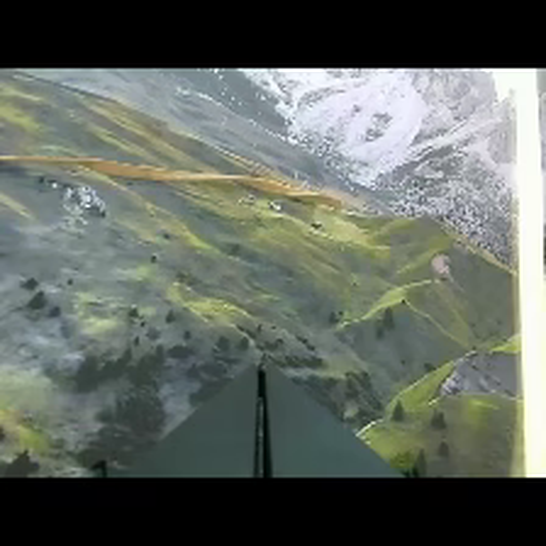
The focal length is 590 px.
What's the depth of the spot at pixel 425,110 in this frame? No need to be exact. Approximately 660 millimetres
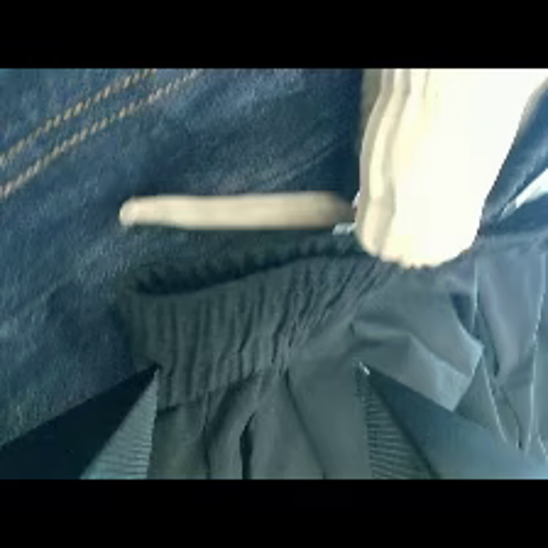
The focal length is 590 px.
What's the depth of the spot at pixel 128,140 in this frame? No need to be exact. Approximately 164 millimetres
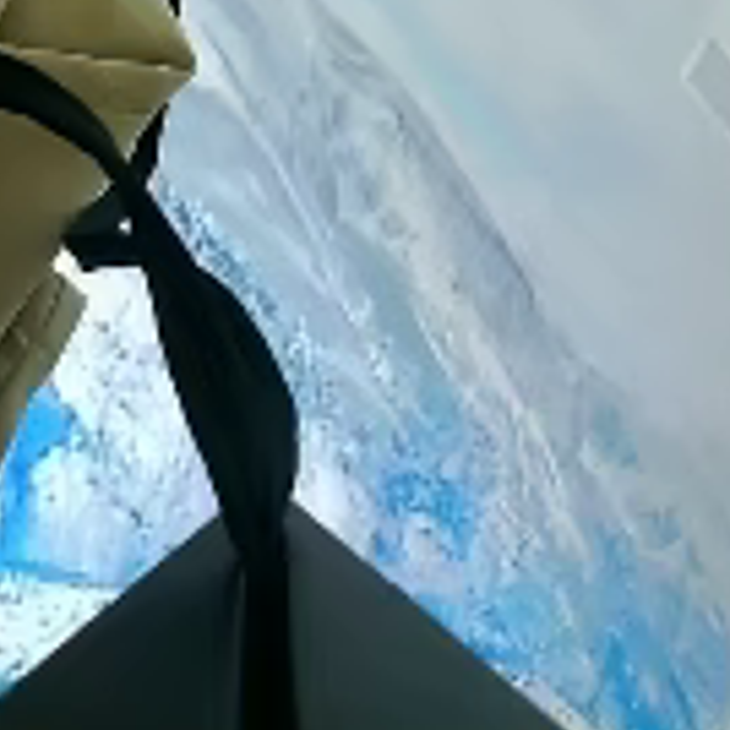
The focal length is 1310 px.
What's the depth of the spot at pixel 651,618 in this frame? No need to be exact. Approximately 471 millimetres
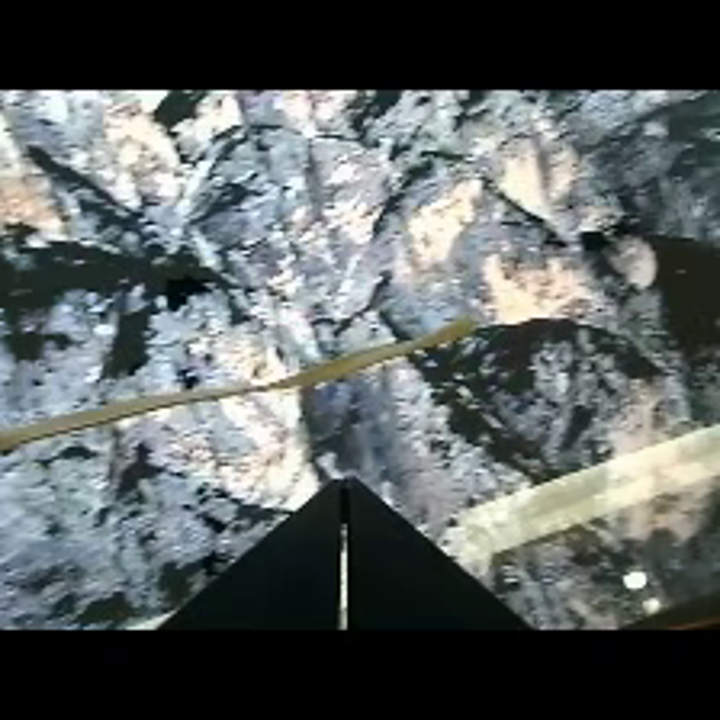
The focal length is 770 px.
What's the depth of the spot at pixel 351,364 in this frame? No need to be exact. Approximately 417 millimetres
